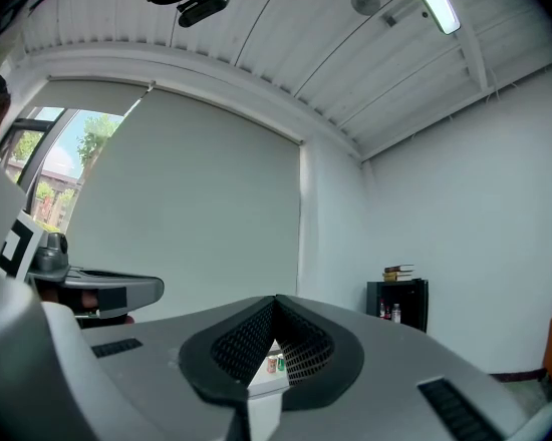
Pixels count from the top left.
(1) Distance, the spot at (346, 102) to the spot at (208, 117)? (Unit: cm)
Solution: Around 158.5 cm.
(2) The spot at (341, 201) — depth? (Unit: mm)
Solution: Around 1532 mm.
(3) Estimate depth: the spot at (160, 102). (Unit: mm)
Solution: Around 979 mm.
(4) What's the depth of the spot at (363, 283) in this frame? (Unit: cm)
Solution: Around 142.2 cm.
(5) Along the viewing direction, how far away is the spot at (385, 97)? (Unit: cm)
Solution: Around 124.3 cm.
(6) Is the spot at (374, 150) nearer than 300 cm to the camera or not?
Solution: Yes.
